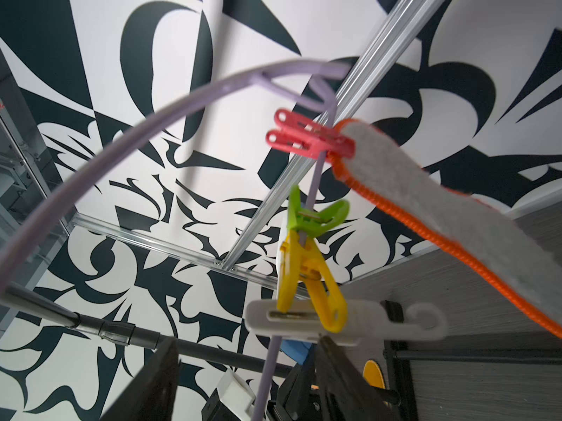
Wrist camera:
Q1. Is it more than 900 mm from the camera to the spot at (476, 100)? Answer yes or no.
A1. no

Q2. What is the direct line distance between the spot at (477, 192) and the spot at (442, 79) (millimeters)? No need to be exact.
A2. 252 mm

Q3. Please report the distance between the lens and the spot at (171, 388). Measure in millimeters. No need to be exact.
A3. 81 mm

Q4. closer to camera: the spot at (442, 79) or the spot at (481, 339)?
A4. the spot at (442, 79)

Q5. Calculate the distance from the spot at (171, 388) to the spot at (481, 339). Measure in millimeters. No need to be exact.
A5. 581 mm

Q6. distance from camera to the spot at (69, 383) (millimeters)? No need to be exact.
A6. 542 mm

